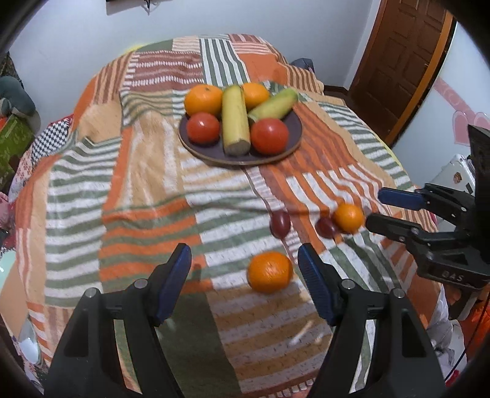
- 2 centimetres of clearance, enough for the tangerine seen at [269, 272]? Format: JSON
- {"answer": false}
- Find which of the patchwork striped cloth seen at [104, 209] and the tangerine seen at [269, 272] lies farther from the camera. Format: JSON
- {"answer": "patchwork striped cloth"}
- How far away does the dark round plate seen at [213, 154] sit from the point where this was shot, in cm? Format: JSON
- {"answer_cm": 23.2}
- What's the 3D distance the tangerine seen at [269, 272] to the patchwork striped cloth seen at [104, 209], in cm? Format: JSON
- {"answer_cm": 19.8}
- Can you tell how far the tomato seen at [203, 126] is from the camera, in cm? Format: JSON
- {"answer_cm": 22.9}
